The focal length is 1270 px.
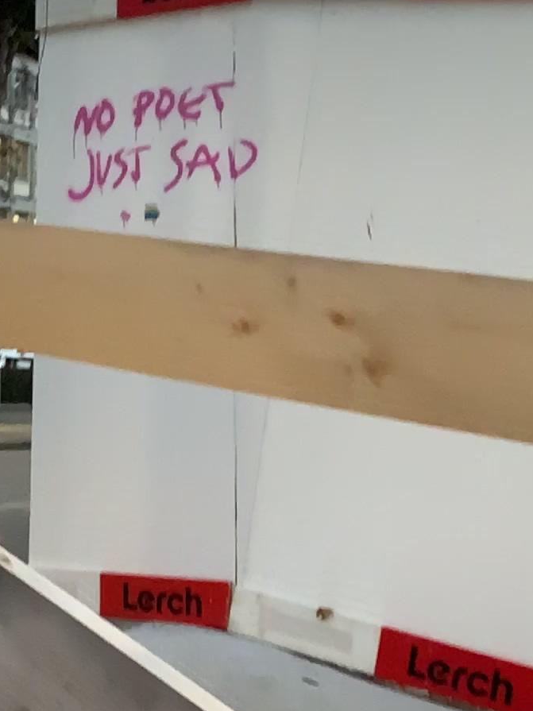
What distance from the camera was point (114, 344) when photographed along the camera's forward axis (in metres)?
1.20

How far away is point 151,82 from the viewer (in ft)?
13.5

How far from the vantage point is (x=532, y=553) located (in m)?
3.55

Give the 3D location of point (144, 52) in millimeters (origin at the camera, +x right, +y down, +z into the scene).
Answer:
(-393, -973, 4120)

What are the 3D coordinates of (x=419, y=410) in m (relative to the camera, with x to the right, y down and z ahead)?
(0.13, 0.05, 1.06)

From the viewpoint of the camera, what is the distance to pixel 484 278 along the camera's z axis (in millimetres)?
1034

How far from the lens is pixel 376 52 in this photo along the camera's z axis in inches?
149

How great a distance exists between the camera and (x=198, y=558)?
4.04 meters

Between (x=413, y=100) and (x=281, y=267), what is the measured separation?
271 cm

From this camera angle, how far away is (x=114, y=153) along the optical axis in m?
4.20

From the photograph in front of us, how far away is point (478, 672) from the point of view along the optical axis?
11.6 feet

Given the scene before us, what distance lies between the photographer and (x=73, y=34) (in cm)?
426

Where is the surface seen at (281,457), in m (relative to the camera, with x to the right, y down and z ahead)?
(0.05, 0.32, 3.94)
